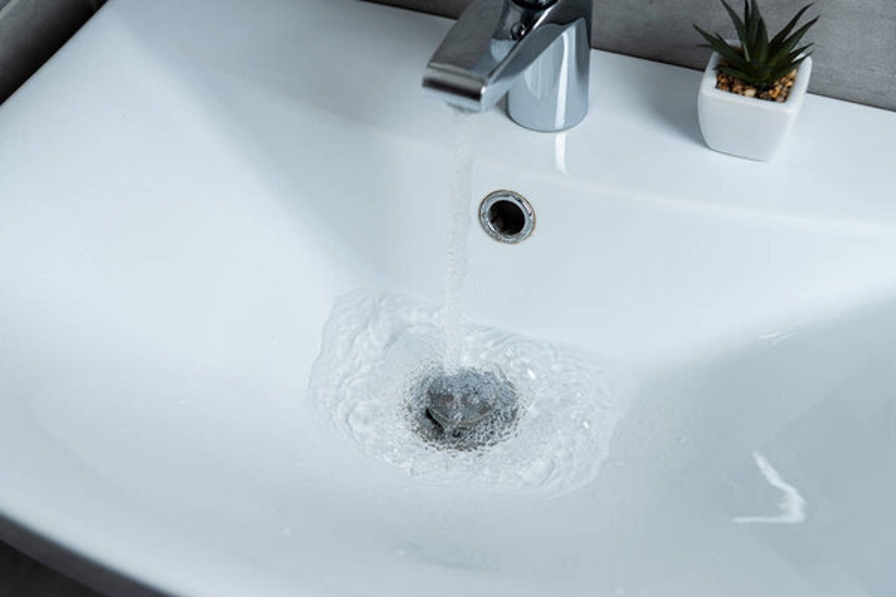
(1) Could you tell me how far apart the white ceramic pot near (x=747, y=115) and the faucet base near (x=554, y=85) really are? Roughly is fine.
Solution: Roughly 5 inches in a straight line.
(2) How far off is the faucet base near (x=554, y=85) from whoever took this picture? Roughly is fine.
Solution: Approximately 39 inches.
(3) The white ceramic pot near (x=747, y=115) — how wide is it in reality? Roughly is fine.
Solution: I'd estimate 3 inches.
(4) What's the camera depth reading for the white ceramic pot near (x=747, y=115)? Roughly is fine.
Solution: About 37 inches from the camera.
